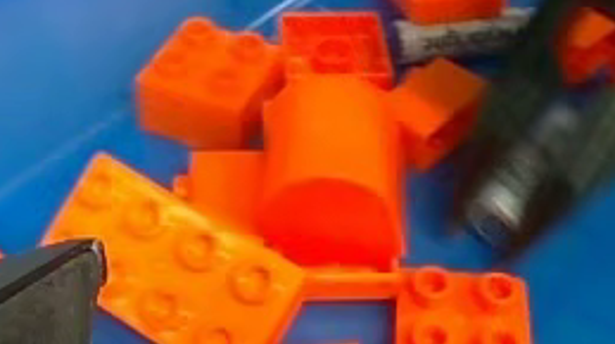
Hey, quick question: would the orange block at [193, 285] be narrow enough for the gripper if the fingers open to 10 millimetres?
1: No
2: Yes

1: No

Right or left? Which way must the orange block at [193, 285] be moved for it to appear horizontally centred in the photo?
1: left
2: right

2: right

